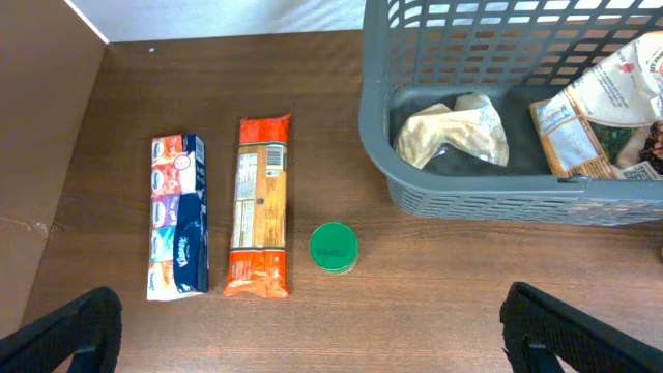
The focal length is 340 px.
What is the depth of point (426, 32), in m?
0.462
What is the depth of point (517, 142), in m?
0.531
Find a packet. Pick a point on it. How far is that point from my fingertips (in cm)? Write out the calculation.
Where the fingertips would meet: at (328, 306), depth ≈ 9.5 cm
Packet: at (259, 208), depth ≈ 53.7 cm
Forward = object depth − fingertip depth = 53.7 − 9.5 = 44.2 cm
Right of the fingertips ≈ -11.5 cm
Down from the fingertips ≈ 0.0 cm
Straight-line distance = √(forward² + right² + down²) = √(44.2² + (-11.5)² + 0.0²) = 45.7 cm
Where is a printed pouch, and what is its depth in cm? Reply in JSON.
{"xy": [596, 108], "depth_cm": 43.8}
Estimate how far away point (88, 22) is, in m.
0.670
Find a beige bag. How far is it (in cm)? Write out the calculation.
Position in the image: (451, 130)
Edge pixels: (397, 132), (503, 129)
Apparent size = √((503 − 397)² + (132 − 129)²) = 106 px
True size ≈ 15.9 cm
Depth = focal length × true size ÷ apparent size = 340 × 15.9 ÷ 106 = 51.0 cm
